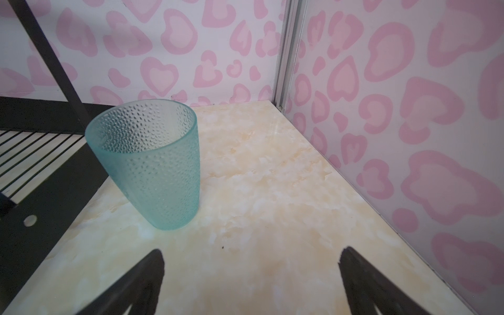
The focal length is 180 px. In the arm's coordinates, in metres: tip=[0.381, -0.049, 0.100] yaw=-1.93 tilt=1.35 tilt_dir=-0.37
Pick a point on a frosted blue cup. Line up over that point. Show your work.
Frosted blue cup: at (148, 163)
Where the gripper would land: (242, 308)
Offset right in the image ≈ -0.069 m
Offset up in the image ≈ 0.051 m
Image right, in the arm's axes = (cos(yaw), sin(yaw)) = (cos(-1.93), sin(-1.93)) = (-0.352, -0.936)
Image up, in the arm's axes = (-sin(yaw), cos(yaw)) = (0.936, -0.352)
Move = offset right × image right + offset up × image up = -0.069 × (-0.352, -0.936) + 0.051 × (0.936, -0.352) = (0.072, 0.047) m
Target = tip + move = (0.381, -0.049) + (0.072, 0.047) = (0.453, -0.002) m
Length of the move = √(0.072² + 0.047²) = 0.086 m
Lined up before moving (within 0.02 m)? 0.086 ≥ 0.02, so no
